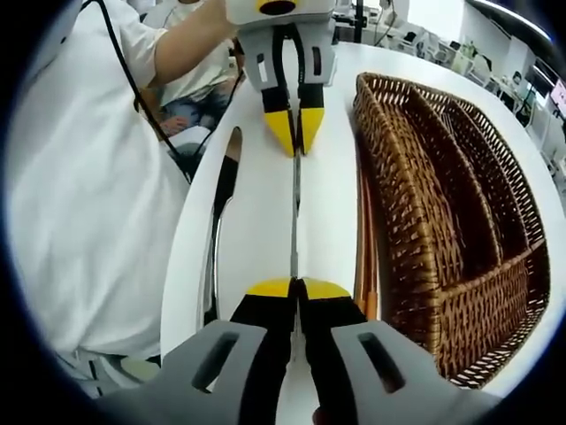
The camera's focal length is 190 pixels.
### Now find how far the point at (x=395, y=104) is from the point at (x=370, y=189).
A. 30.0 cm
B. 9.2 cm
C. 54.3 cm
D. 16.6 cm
D

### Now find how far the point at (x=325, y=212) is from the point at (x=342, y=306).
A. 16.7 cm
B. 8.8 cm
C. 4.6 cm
B

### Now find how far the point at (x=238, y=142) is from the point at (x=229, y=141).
1.3 cm

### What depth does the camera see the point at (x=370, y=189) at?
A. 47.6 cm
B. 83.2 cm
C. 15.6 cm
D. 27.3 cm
C

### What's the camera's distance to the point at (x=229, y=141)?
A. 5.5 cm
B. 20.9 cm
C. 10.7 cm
B

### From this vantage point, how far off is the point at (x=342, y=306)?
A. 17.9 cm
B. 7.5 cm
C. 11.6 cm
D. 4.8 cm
B

